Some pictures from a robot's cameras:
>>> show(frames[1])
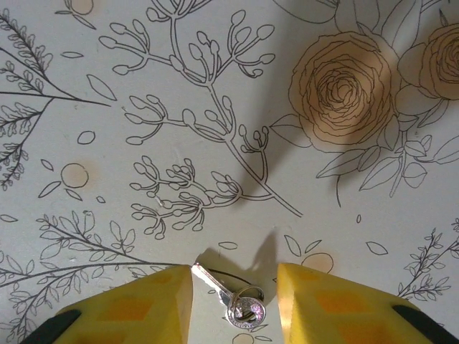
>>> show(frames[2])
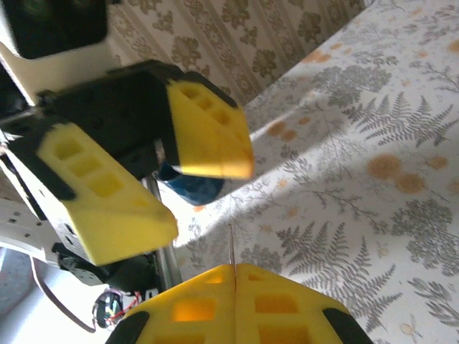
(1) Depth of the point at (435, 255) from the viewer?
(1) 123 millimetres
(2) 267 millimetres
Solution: 2
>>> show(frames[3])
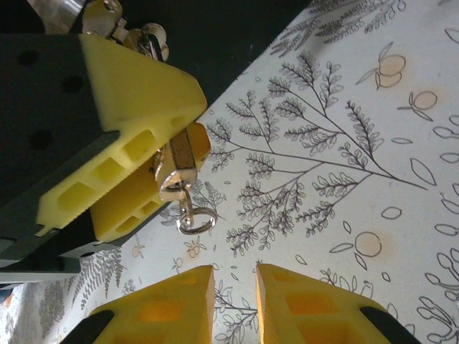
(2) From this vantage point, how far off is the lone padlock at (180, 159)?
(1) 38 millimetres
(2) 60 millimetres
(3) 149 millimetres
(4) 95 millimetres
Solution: 4
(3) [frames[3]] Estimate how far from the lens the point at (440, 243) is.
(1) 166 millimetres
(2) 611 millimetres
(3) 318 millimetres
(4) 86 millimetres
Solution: 4
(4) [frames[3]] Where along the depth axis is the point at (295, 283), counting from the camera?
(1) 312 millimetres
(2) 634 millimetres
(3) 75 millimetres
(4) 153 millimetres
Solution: 3
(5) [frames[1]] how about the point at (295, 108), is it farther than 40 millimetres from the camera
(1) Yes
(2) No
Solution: 1
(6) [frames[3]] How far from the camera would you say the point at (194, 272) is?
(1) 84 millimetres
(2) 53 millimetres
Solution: 1
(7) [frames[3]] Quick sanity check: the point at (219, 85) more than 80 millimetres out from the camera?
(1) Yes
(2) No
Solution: 1
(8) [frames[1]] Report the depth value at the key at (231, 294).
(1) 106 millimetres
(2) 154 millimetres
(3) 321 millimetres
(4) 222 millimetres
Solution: 1
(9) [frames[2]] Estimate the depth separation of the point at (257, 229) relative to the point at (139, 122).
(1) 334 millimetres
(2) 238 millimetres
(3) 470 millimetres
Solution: 2
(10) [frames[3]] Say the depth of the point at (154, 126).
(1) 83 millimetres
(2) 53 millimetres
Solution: 1
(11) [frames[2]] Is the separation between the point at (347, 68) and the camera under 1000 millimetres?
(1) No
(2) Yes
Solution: 2
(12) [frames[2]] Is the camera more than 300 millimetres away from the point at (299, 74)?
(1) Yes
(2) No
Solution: 1
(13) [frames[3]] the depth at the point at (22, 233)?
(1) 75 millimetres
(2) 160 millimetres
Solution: 1
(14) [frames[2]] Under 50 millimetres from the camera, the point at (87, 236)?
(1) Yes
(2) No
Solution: 2
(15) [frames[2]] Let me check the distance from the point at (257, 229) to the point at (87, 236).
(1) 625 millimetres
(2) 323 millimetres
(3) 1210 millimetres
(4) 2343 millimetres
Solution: 2
